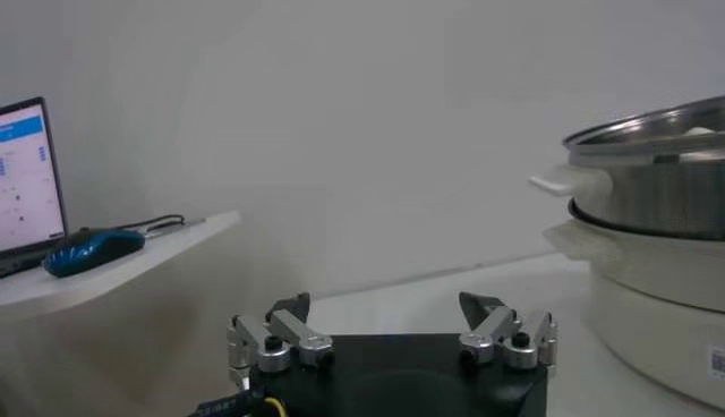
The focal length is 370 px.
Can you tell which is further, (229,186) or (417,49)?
(229,186)

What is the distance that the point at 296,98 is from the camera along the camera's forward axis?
0.664m

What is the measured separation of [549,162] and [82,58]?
0.876 metres

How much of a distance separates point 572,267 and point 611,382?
27.9 cm

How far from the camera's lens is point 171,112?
69.2 cm

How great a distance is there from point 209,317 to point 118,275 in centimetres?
45.9

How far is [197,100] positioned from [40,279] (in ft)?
1.309

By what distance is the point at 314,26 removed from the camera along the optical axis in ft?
2.089

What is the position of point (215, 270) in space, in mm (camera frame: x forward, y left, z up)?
(751, 304, -118)

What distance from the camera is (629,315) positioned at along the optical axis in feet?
1.088

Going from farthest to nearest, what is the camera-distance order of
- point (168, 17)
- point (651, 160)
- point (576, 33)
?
point (168, 17) → point (576, 33) → point (651, 160)

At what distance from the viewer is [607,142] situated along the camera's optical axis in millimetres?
435

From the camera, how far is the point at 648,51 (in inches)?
23.39

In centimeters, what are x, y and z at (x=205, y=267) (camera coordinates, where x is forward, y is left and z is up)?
(75.2, 32.5, -11.3)

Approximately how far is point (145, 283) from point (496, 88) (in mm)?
786

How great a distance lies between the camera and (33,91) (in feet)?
2.328

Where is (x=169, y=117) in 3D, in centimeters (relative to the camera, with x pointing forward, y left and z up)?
(69.4, 36.9, 17.8)

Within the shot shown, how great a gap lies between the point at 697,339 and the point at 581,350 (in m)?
0.129

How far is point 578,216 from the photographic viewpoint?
36.6 cm

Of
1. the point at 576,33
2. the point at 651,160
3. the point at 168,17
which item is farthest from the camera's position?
the point at 168,17

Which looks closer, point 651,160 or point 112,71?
point 651,160

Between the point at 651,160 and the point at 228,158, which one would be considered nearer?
the point at 651,160

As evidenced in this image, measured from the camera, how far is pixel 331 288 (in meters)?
0.733
